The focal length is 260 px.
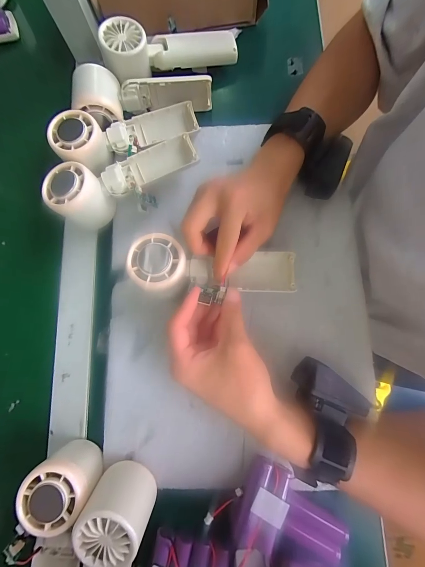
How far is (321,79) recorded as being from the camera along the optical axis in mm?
279

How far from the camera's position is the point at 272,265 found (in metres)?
0.268

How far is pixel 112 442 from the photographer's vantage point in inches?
10.41

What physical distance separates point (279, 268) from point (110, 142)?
0.241 metres

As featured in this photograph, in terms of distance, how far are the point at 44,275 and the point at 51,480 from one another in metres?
0.722

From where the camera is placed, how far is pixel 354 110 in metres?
0.287

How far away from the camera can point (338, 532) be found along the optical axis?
0.244 meters

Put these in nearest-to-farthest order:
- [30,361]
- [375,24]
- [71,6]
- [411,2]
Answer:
[411,2] < [375,24] < [71,6] < [30,361]

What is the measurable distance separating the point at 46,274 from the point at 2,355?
253mm

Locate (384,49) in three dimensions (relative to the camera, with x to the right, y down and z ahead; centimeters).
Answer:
(17.2, -23.3, 26.0)

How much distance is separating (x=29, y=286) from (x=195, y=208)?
2.561 ft

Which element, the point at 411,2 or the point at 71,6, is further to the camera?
the point at 71,6

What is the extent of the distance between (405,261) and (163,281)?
0.223m

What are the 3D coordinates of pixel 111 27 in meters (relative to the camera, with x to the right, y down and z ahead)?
(-0.115, -0.291, 0.295)

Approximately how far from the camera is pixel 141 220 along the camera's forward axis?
309mm

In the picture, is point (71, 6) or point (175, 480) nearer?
point (175, 480)

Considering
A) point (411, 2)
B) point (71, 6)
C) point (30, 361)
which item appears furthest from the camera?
point (30, 361)

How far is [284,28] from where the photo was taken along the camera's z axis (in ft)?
1.185

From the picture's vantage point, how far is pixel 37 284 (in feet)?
2.622

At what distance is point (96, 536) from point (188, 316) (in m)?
0.187

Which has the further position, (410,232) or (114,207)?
(114,207)

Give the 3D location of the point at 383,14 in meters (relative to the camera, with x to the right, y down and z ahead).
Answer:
(0.164, -0.259, 0.251)

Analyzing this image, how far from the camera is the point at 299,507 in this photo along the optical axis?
249 mm
